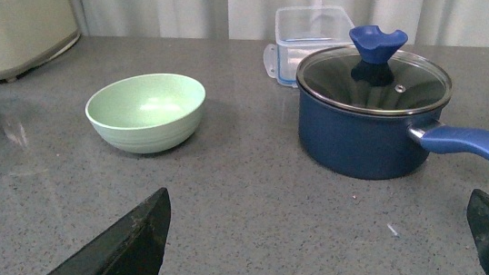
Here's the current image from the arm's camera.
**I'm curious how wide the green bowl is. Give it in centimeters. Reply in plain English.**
My estimate is 12.5 centimeters.

